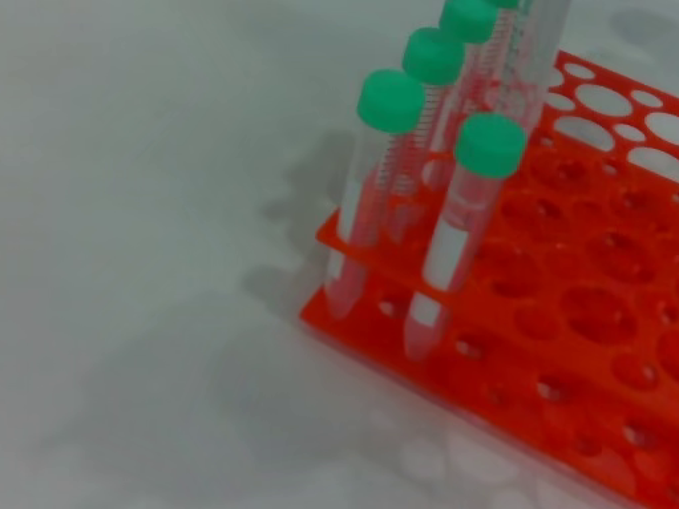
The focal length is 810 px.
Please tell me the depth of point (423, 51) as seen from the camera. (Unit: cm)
27.6 centimeters
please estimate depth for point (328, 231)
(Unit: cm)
29.7 centimeters
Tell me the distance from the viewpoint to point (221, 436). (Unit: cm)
29.2 centimeters
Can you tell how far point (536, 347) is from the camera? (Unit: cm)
27.6 centimeters
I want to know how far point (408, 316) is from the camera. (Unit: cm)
30.6 centimeters
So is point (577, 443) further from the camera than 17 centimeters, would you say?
yes
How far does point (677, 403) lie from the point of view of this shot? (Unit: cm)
27.3 centimeters
